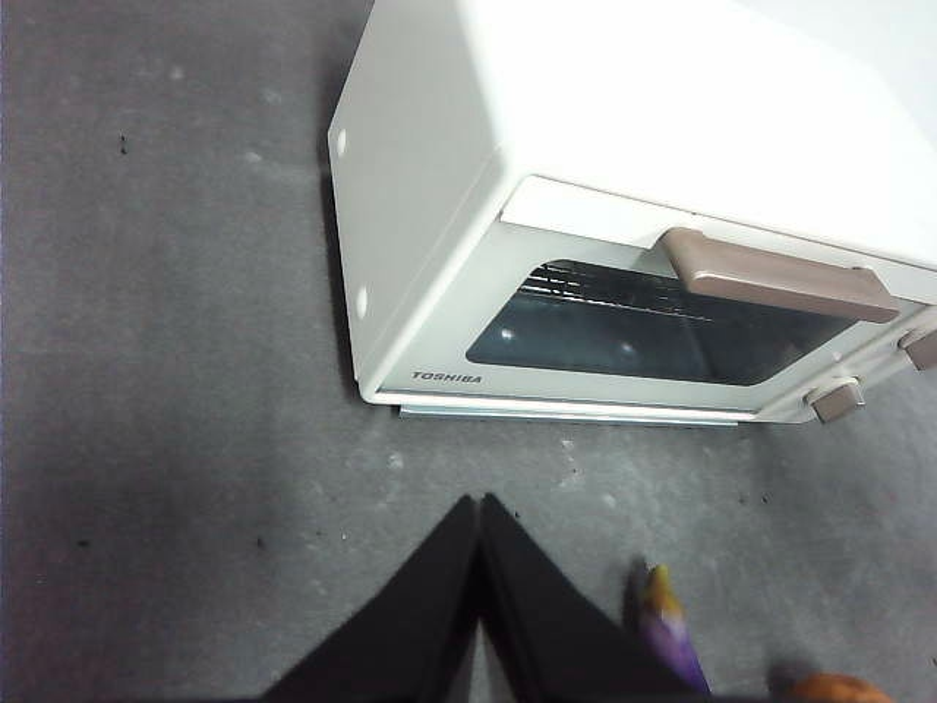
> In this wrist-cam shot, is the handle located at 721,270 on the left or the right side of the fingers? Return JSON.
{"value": "right"}
